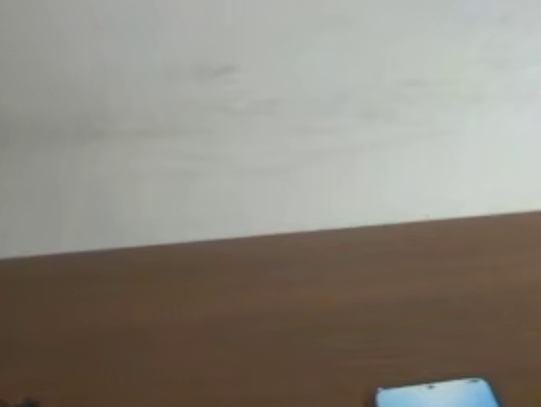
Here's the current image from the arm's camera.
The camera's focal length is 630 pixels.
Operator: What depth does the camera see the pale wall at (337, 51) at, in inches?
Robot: Roughly 22.9 in.
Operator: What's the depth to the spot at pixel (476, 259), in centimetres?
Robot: About 55.1 cm from the camera.
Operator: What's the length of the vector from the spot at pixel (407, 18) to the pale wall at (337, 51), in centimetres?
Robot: About 7.0 cm, straight-line.
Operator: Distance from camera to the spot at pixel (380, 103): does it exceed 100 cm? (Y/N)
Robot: N.
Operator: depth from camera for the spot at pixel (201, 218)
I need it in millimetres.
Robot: 646 mm from the camera.
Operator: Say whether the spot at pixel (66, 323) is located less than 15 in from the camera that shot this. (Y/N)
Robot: N.
